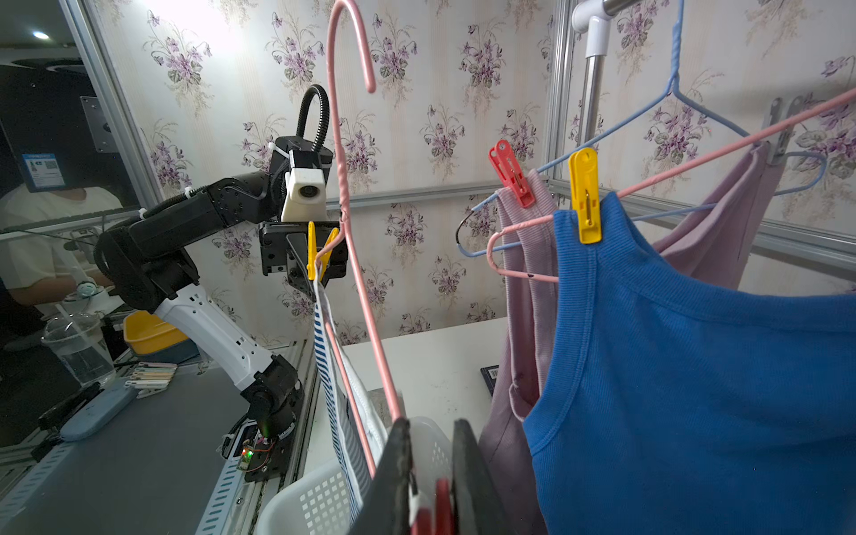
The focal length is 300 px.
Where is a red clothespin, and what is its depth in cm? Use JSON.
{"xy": [500, 154], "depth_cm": 25.7}
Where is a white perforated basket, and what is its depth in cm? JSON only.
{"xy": [307, 509], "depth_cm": 43.1}
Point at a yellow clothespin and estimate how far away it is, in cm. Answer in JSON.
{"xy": [584, 158], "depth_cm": 19.6}
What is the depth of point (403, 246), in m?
0.895
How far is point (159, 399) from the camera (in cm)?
72.5
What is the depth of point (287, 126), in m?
0.722
